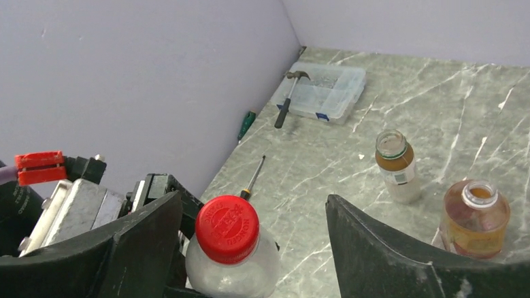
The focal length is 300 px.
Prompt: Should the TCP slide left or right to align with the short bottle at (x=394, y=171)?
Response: right

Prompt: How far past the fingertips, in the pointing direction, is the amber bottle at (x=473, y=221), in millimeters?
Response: 80 mm

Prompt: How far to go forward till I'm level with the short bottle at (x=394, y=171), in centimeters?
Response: 18.1 cm

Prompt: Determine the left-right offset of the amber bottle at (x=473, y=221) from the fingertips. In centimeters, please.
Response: 24.1 cm right

